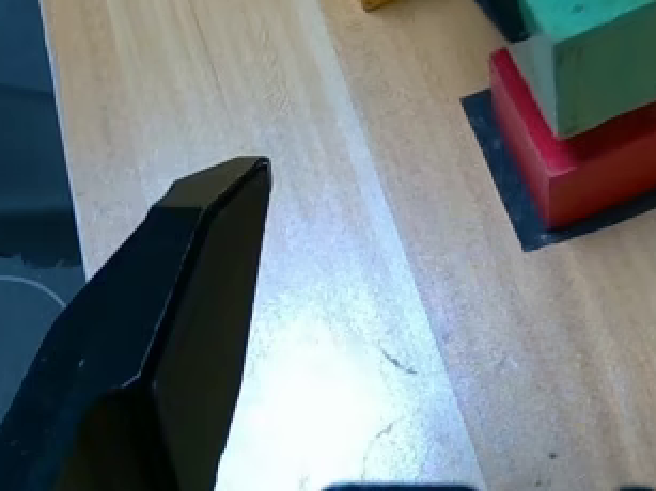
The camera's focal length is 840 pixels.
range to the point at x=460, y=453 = 22.7 centimeters
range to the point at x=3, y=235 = 47.4 centimeters
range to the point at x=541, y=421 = 22.4 centimeters
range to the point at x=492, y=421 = 22.7 centimeters
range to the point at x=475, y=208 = 25.0 centimeters
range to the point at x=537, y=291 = 23.7 centimeters
